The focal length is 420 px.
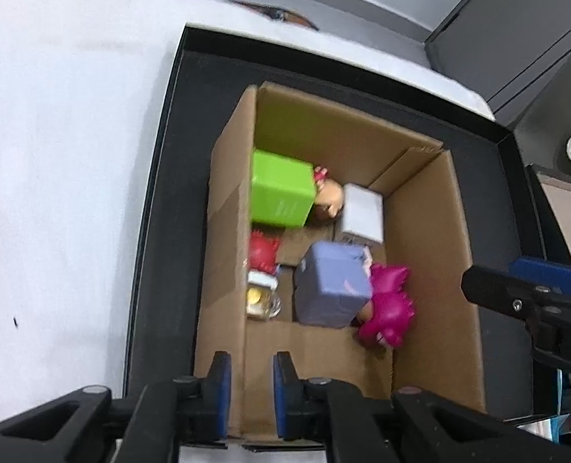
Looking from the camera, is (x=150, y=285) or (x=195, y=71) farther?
(x=195, y=71)

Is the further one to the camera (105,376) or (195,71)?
(195,71)

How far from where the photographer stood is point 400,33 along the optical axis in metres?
1.472

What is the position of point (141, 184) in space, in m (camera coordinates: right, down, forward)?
(-0.106, -0.036, 0.293)

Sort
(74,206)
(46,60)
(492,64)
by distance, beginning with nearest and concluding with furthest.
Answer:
1. (74,206)
2. (46,60)
3. (492,64)

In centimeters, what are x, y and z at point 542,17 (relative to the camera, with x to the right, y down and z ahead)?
(79.9, -67.0, 96.2)

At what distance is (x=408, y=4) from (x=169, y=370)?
61.61 inches

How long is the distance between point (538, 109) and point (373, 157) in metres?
0.506

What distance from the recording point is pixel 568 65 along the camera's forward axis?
0.532m

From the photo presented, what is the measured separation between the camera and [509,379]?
0.366 metres

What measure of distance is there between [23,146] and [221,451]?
0.266 meters

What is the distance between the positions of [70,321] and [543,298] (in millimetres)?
260

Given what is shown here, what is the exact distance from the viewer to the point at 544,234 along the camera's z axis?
0.511 metres

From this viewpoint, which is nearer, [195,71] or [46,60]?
[46,60]

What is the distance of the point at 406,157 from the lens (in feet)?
1.000

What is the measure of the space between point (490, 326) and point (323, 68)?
316 mm

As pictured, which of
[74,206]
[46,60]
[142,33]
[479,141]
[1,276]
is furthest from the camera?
[479,141]

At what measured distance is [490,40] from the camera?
1.189 m

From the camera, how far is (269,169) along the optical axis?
274 mm

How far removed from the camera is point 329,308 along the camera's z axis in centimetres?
26.9

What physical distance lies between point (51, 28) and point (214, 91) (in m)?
0.181

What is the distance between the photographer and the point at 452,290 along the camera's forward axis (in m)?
0.262

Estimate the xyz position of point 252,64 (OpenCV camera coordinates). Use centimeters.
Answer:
(-3.1, -17.2, 39.8)
